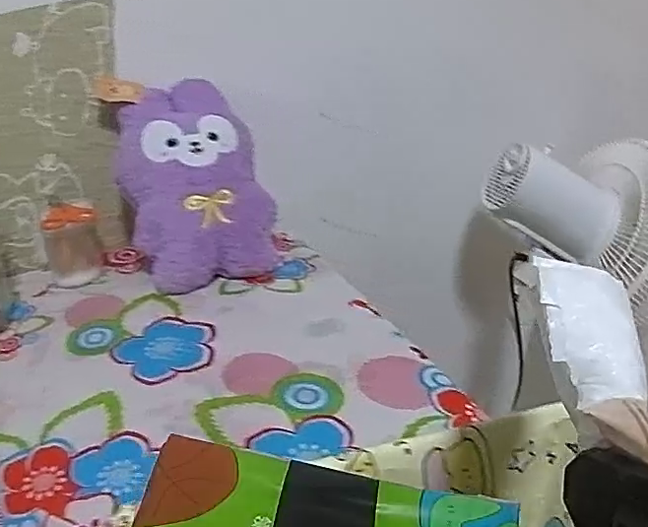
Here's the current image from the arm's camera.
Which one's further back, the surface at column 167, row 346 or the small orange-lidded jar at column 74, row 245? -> The small orange-lidded jar at column 74, row 245.
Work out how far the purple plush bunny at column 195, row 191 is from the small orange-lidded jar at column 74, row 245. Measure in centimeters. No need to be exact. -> 13cm.
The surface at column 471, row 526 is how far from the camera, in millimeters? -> 98mm.
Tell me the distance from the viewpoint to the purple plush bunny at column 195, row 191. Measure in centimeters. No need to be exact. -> 54cm.
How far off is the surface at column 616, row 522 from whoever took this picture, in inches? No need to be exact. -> 4in.
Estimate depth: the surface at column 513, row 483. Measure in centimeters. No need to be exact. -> 23cm.
